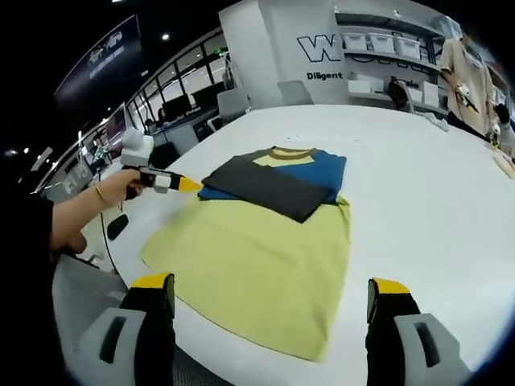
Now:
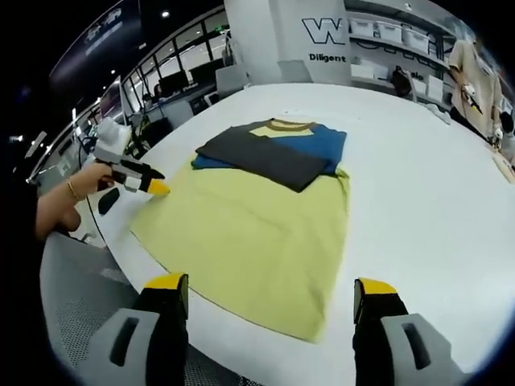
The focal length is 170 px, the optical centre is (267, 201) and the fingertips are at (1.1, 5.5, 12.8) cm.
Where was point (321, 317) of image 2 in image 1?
[324, 339]
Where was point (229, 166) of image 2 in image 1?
[234, 198]
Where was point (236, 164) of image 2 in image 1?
[241, 195]
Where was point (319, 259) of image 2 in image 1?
[322, 286]
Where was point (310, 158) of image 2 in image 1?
[312, 187]
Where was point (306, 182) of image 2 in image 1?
[309, 211]
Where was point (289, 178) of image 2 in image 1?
[292, 208]
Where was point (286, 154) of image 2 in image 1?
[289, 184]
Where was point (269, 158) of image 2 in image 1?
[273, 188]
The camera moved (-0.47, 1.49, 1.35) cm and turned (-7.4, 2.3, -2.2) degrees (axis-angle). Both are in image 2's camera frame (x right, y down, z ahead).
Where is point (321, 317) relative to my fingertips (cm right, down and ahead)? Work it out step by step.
Same point in image 1: (324, 339)
Lens distortion: too large to triangulate
Depth ≈ 13.6 cm
Right of the camera ≈ 5.4 cm
Down from the camera ≈ 11.7 cm
From the fingertips = (right, down, depth) − fingertips = (5.4, 11.7, 13.6) − (1.1, 5.5, 12.8) = (4.3, 6.2, 0.8) cm
Would the fingertips close on that exact spot? no
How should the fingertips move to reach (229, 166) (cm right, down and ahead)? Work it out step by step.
Same point in image 1: (234, 198)
Lens distortion: small
Without the rotation = (234, 198) rotated by (7.4, -2.3, 2.2) degrees = (227, 174)
Disparity in y = 174 − 166 = 8 px, too small to triangulate
Depth ≈ 32.3 cm
Right of the camera ≈ -7.4 cm
Down from the camera ≈ -6.8 cm
From the fingertips = (right, down, depth) − fingertips = (-7.4, -6.8, 32.3) − (1.1, 5.5, 12.8) = (-8.5, -12.3, 19.5) cm
Would the fingertips close on that exact spot? no
